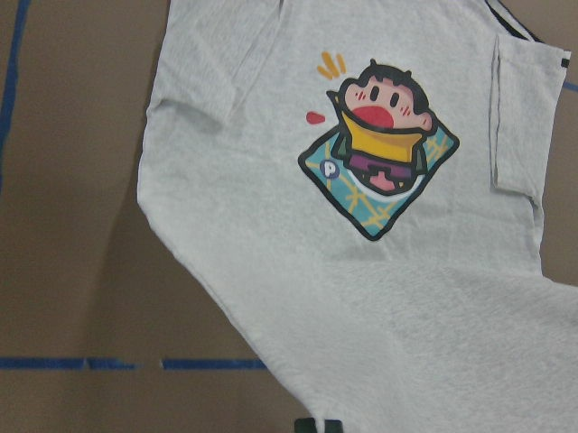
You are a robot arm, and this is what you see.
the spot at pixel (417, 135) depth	0.500 metres
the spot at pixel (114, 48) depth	0.408 metres
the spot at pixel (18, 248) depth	0.378 metres
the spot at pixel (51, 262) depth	0.386 metres
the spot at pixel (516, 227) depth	0.541 metres
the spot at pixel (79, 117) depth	0.398 metres
